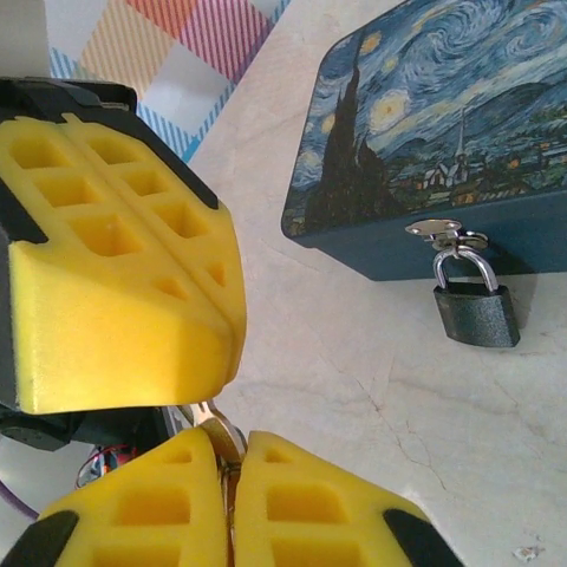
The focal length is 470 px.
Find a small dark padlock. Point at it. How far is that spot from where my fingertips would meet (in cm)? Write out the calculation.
Where the fingertips would meet: at (228, 460), depth ≈ 9.3 cm
Small dark padlock: at (477, 313), depth ≈ 20.5 cm
Forward = object depth - fingertip depth = 20.5 - 9.3 = 11.2 cm
Right of the fingertips ≈ 11.2 cm
Down from the fingertips ≈ -2.2 cm
Total distance = √(forward² + right² + down²) = √(11.2² + 11.2² + (-2.2)²) = 16.0 cm
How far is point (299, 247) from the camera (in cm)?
35.6
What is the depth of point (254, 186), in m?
0.440
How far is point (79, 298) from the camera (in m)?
0.072
